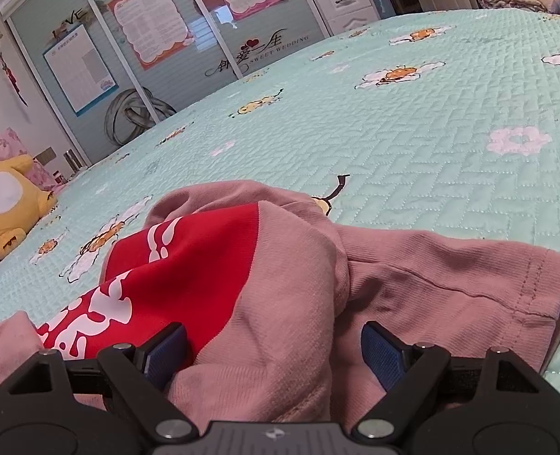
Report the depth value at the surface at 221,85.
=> 226.1 cm.
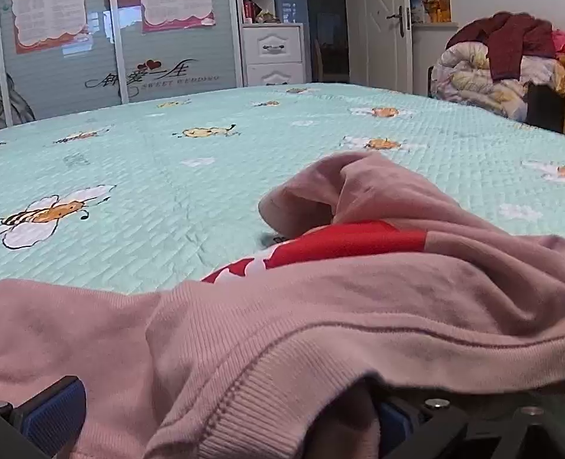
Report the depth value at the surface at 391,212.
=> 25.7 cm.
